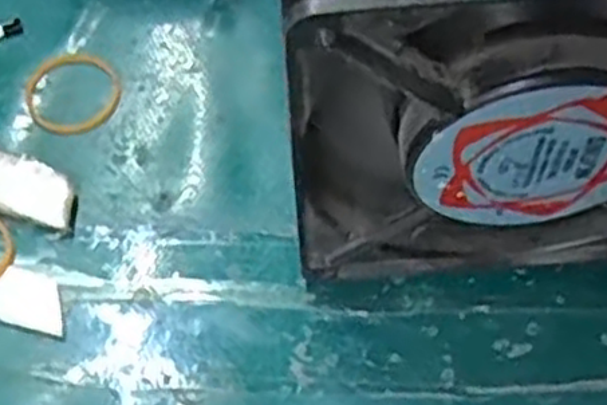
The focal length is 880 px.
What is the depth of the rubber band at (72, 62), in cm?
30.5
